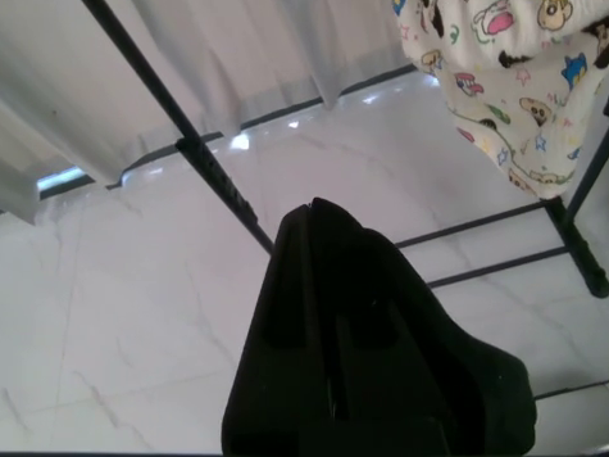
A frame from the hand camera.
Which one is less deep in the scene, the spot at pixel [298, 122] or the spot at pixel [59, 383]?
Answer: The spot at pixel [59, 383].
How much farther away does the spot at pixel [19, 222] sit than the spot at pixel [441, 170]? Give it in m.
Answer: 0.38 m.
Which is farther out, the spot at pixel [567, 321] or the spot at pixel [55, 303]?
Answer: The spot at pixel [55, 303].
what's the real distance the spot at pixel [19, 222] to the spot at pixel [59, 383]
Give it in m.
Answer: 0.80 m.
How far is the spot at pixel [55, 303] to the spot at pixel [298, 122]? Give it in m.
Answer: 1.13 m.
